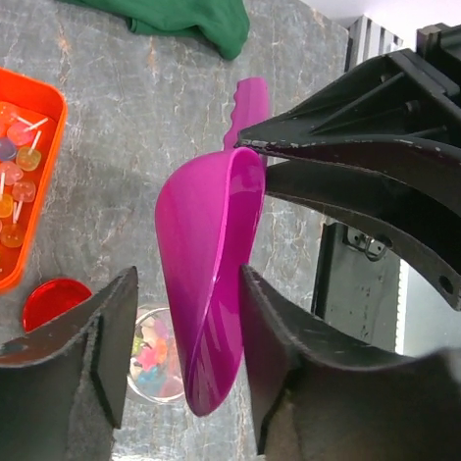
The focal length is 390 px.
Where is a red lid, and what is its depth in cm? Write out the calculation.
Location: (58, 294)
Opposite edges: (22, 315), (80, 283)
Size in pixels = √((80 − 22)² + (315 − 283)²) = 66 px
Actual size ≈ 5.6 cm
Distance from the camera = focal length × actual size ÷ size in pixels = 390 × 5.6 ÷ 66 = 33.1 cm
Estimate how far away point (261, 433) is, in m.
0.104
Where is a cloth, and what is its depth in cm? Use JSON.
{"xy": [215, 15], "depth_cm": 47.0}
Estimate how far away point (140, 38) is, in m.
0.459
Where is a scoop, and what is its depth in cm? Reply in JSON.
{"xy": [208, 210], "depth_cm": 14.4}
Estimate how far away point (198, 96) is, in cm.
47.0
